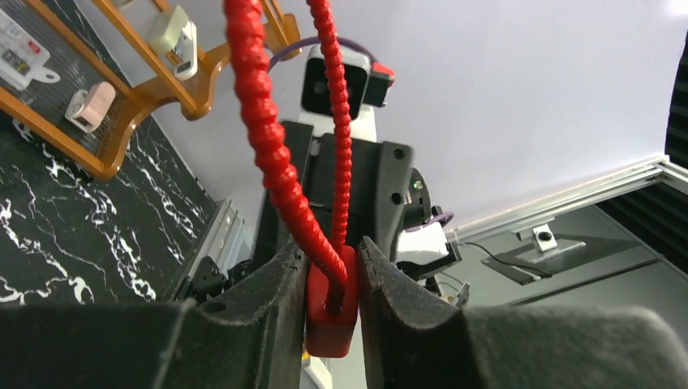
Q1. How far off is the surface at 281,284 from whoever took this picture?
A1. Roughly 0.09 meters from the viewpoint.

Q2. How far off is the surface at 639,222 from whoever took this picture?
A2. Roughly 2.91 meters from the viewpoint.

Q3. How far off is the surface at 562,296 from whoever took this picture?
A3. Roughly 2.70 meters from the viewpoint.

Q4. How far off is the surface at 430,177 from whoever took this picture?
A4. Roughly 0.78 meters from the viewpoint.

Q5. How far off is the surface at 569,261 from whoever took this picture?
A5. Roughly 0.73 meters from the viewpoint.

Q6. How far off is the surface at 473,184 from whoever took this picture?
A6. Roughly 0.79 meters from the viewpoint.

